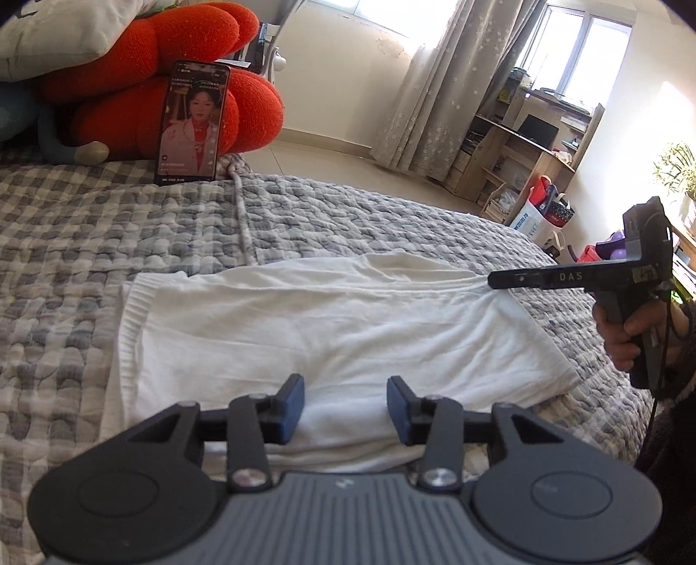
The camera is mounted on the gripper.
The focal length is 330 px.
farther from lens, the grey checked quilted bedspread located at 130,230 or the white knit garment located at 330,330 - The grey checked quilted bedspread.
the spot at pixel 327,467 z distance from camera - 0.140 m.
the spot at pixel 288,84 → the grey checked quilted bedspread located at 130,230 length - 2.140 m.
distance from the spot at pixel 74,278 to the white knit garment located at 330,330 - 0.200 m.
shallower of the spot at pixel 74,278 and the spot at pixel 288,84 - The spot at pixel 74,278.
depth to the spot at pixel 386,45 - 1.775 m.
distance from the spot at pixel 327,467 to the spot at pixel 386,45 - 2.575 m.
